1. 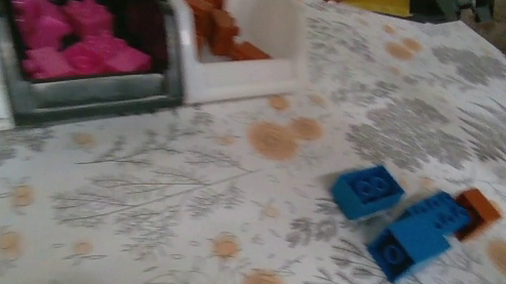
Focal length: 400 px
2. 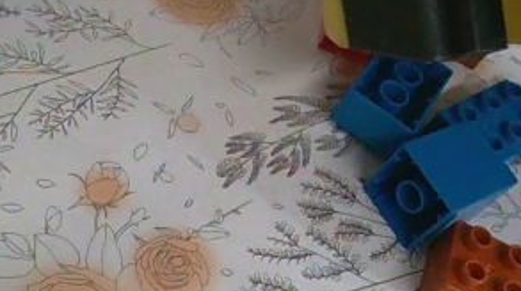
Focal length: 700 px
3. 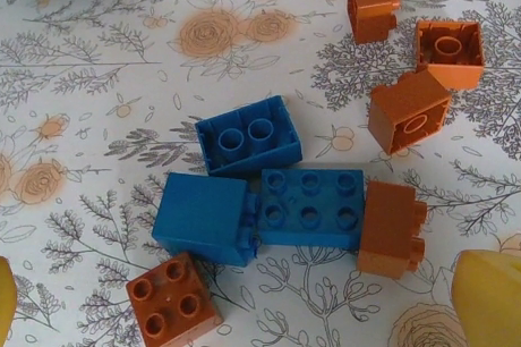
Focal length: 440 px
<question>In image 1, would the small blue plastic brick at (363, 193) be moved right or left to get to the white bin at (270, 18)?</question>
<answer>left</answer>
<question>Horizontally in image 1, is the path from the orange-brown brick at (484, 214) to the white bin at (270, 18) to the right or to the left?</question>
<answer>left</answer>
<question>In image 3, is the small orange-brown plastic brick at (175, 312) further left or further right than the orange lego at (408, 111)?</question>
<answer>left</answer>
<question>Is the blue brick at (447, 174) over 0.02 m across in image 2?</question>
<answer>Yep.</answer>
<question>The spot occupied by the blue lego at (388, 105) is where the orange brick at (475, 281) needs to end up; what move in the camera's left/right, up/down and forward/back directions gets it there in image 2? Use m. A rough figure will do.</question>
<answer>left by 0.02, then up by 0.07, then forward by 0.04</answer>
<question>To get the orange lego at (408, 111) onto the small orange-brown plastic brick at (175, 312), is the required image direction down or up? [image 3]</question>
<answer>down</answer>
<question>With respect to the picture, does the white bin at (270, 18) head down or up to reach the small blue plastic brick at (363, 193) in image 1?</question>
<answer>down</answer>
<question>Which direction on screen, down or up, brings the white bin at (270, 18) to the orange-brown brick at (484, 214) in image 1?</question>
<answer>down</answer>
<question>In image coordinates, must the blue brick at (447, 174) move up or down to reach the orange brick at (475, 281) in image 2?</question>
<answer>down</answer>
